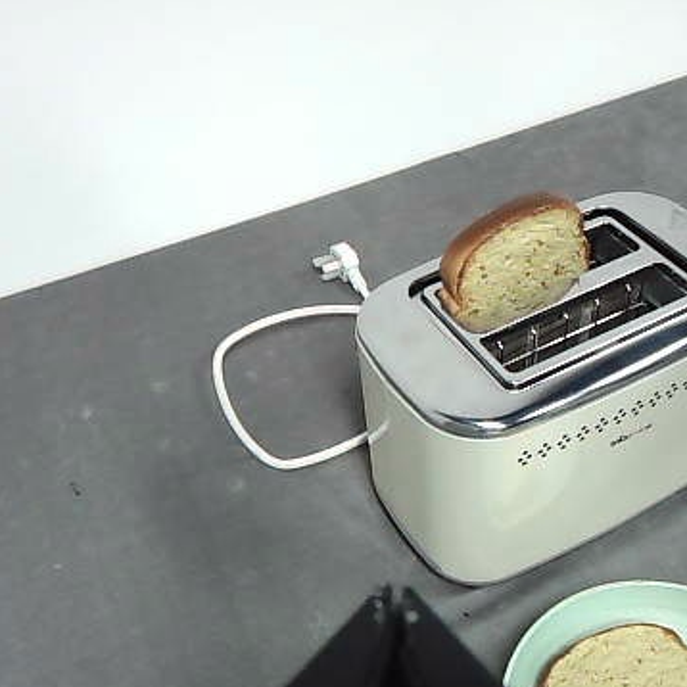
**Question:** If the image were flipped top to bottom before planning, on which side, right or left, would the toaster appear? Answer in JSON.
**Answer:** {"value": "right"}

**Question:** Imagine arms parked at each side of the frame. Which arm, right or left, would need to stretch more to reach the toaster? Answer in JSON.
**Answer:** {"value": "left"}

